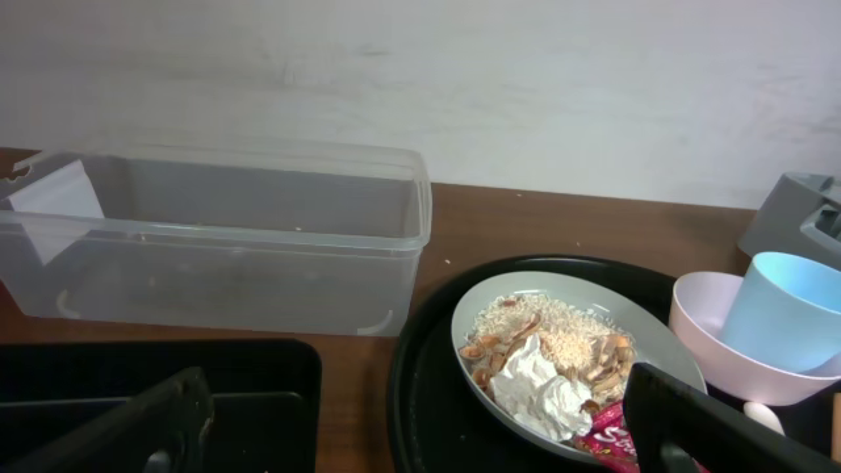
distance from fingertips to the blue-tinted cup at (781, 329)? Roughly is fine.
The blue-tinted cup at (781, 329) sits 13in from the gripper's fingertips.
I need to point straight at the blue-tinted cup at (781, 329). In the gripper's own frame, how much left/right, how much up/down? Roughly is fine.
The alignment correction needed for the blue-tinted cup at (781, 329) in gripper coordinates is 10in to the right and 5in down.
